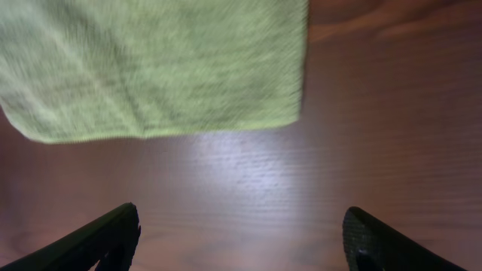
The cloth at pixel 143,68 is how far from the camera?
0.199 m.
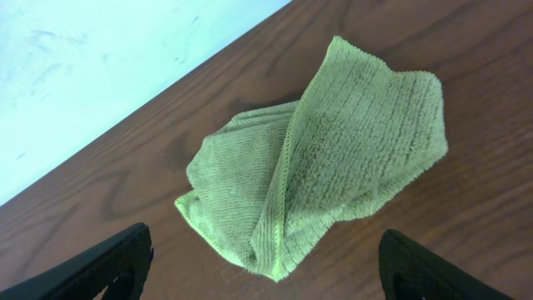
The cloth at pixel 310,159 is how far from the camera?
0.155 m.
